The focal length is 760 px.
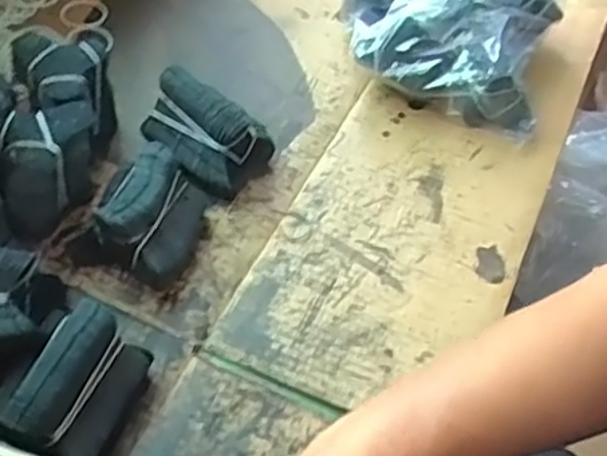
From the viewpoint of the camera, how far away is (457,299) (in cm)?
58.4

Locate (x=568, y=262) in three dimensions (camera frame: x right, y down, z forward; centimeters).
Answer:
(27.4, 3.5, 76.6)

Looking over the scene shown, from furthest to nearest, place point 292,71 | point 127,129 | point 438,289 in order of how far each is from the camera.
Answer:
1. point 292,71
2. point 127,129
3. point 438,289

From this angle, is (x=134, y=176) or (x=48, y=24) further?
(x=48, y=24)

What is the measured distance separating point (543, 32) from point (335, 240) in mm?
316

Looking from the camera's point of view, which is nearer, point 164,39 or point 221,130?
point 221,130

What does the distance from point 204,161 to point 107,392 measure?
209mm

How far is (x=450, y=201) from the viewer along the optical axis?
641mm

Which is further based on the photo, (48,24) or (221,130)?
(48,24)

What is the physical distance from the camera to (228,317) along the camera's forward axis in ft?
1.880

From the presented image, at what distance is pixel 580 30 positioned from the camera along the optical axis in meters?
0.787

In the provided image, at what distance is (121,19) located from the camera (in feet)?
2.504

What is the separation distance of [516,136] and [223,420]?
1.209 feet

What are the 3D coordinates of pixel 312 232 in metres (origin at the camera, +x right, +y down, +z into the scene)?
(0.008, 0.004, 0.623)

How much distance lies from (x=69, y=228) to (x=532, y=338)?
372mm

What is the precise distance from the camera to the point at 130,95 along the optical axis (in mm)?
695

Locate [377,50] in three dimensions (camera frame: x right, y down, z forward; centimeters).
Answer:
(6.8, -16.3, 69.0)

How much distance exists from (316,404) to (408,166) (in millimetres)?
237

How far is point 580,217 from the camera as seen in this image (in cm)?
72.5

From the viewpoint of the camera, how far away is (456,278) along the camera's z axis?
0.600 metres

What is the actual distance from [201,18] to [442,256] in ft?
1.194

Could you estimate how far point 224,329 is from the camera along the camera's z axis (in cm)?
56.7

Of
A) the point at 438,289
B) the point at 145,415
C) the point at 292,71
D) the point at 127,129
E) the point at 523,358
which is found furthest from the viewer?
the point at 292,71
